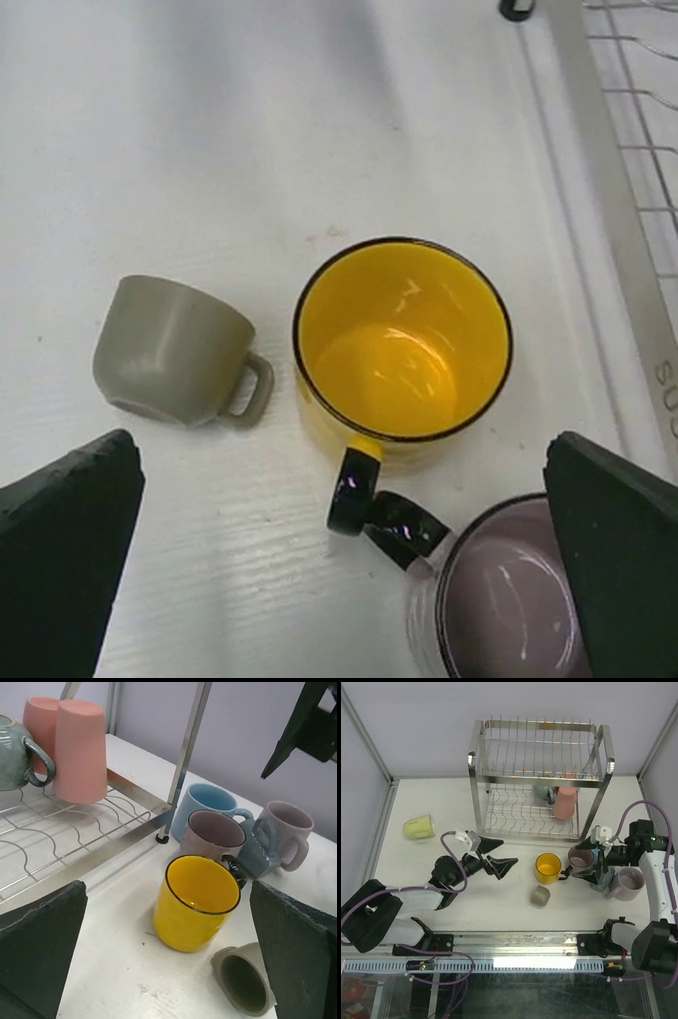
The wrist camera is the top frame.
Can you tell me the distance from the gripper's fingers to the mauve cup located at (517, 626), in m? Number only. 0.204
